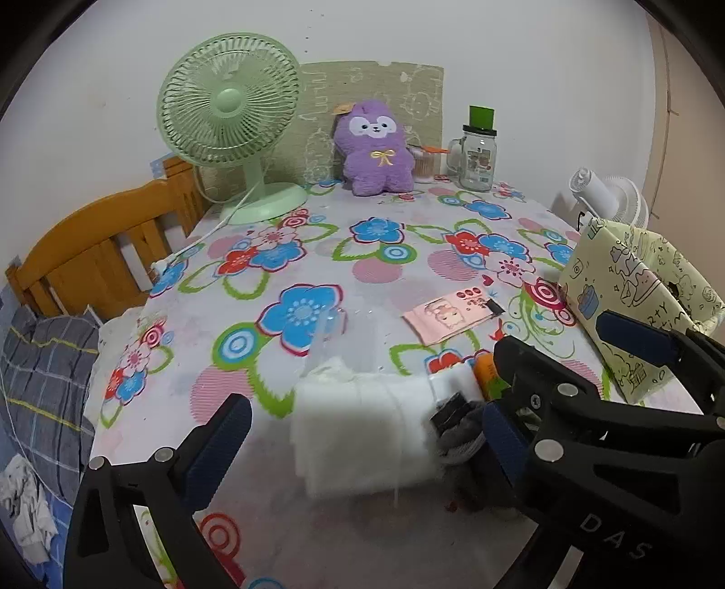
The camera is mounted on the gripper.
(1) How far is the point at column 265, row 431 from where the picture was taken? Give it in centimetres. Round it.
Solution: 17
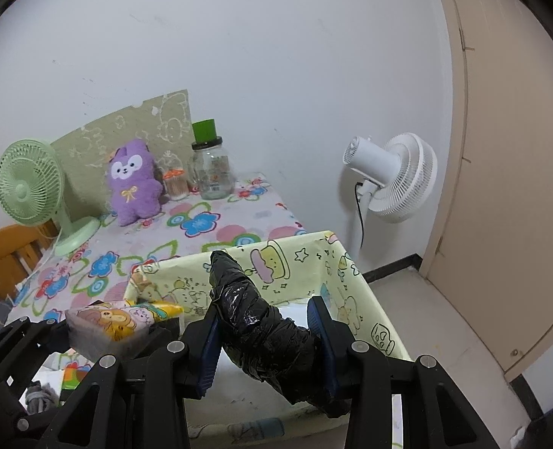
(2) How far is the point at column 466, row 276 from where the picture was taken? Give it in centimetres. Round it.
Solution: 85
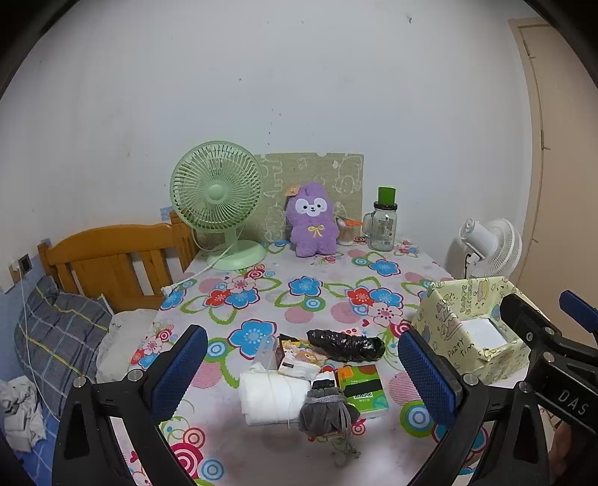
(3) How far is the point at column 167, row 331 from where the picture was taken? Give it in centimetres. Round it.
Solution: 36
